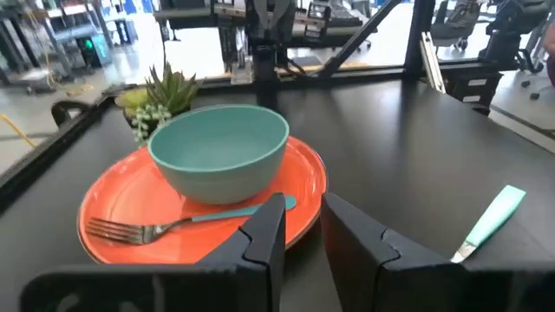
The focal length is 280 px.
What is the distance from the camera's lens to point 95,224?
0.894ft

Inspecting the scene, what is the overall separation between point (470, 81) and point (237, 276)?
0.857 meters

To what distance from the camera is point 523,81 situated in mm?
3006

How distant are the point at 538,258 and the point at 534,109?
3010 millimetres

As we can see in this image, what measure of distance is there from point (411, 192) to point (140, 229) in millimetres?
301

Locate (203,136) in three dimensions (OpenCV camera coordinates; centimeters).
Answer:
(-9.8, -2.8, 36.0)

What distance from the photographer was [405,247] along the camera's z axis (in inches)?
2.52

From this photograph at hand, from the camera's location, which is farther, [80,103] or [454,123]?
[80,103]

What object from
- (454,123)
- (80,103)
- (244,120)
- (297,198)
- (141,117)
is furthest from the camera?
(80,103)

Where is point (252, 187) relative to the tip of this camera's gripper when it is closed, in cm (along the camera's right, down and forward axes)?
(-3.7, 1.0, 16.7)

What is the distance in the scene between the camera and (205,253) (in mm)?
254

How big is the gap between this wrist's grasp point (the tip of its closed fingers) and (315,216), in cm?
17.0

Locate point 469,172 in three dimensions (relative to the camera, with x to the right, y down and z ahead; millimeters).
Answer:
(243, 18, 356)

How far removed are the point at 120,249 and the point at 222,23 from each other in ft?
1.193

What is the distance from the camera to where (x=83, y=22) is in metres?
3.795

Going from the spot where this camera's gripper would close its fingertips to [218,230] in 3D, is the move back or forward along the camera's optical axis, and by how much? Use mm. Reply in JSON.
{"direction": "forward", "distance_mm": 168}

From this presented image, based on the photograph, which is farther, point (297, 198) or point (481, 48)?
point (481, 48)

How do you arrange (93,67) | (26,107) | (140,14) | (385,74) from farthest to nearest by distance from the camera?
1. (140,14)
2. (93,67)
3. (26,107)
4. (385,74)

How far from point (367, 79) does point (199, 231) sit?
0.558 metres

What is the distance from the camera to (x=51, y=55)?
11.775 feet

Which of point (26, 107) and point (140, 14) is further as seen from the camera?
point (140, 14)

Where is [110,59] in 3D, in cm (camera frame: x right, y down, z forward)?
(-267.3, -156.9, 439.6)

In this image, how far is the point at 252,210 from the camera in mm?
298

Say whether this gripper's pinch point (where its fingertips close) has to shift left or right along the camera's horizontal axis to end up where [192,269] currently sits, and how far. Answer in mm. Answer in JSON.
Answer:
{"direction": "left", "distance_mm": 21}

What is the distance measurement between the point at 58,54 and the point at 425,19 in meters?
4.246

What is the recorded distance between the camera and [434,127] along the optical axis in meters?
0.460

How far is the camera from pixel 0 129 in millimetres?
2501
